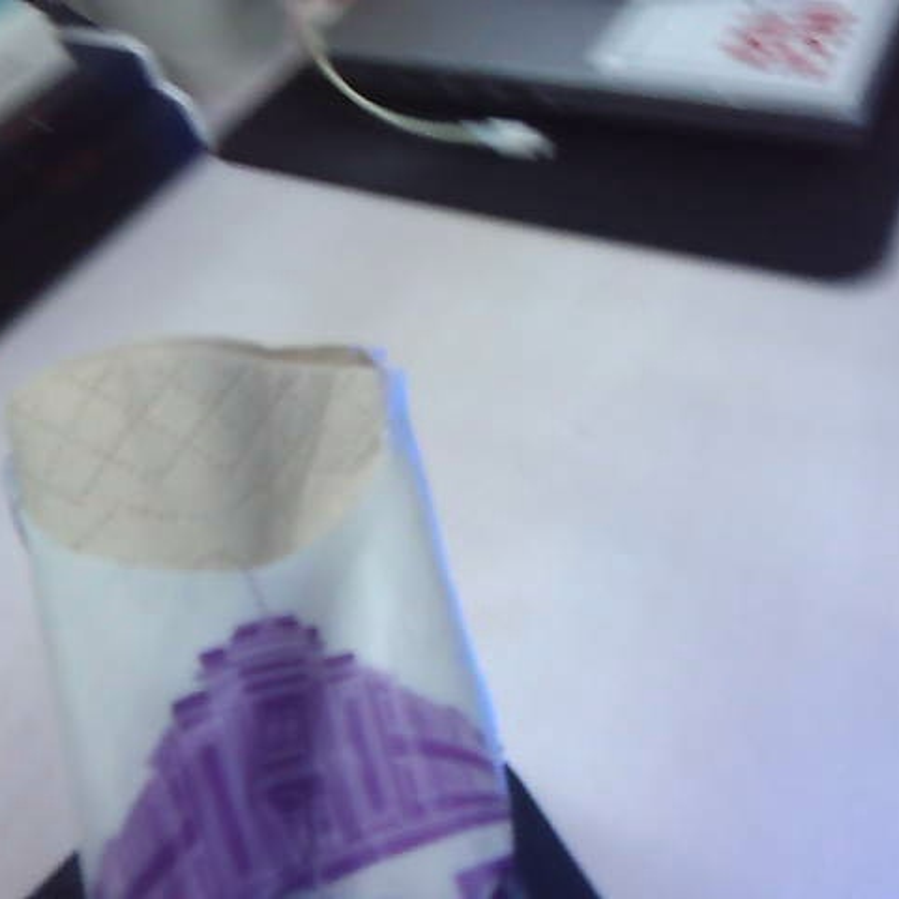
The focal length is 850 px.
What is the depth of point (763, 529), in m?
0.21
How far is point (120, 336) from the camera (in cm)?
29.7
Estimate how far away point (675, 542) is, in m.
0.21
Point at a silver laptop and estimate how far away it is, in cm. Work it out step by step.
Position in the image: (787, 66)
Edges: (341, 69), (883, 69)
Size in pixels = 883 - 341 = 542 px
Actual size ≈ 20.2 cm
Depth = focal length * actual size / size in pixels = 850 * 20.2 / 542 = 31.7 cm
